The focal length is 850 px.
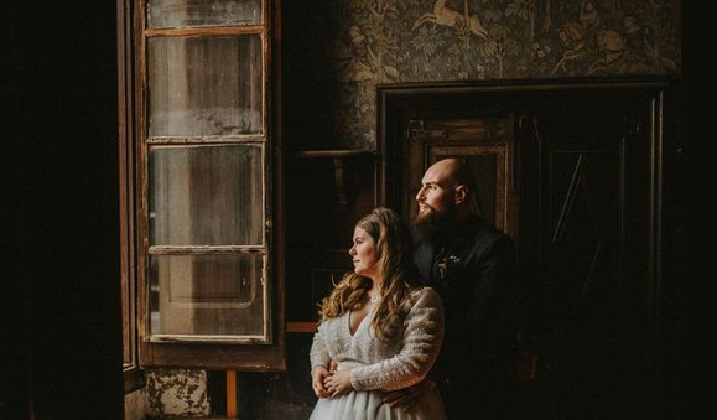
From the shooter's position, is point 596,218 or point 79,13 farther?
point 596,218

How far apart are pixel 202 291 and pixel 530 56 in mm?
1642

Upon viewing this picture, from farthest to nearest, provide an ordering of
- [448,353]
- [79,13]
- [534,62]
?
[534,62] > [448,353] > [79,13]

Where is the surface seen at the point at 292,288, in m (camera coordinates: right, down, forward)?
(-0.28, 0.33, 3.62)

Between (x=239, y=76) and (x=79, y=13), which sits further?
(x=239, y=76)

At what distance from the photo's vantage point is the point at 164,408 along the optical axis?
3.61 m

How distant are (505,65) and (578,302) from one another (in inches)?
40.2

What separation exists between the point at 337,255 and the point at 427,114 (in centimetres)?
70

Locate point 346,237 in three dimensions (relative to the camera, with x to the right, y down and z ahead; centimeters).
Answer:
(-5, 12, 359)

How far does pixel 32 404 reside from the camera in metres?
1.62

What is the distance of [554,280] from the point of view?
3.55 m

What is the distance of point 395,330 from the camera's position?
9.15ft

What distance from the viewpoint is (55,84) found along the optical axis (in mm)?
1676

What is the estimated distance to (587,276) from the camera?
11.7 feet

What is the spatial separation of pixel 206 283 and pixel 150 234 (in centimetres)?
30

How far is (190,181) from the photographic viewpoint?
336cm

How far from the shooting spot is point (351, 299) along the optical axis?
9.67 feet

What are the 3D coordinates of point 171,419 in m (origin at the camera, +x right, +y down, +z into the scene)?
(-0.80, 0.89, 3.57)

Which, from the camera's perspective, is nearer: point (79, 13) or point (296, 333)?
point (79, 13)

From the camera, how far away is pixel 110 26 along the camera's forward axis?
180 cm

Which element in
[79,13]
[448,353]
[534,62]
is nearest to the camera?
[79,13]

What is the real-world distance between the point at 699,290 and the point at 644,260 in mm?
2543

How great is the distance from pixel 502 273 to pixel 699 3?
2.00m
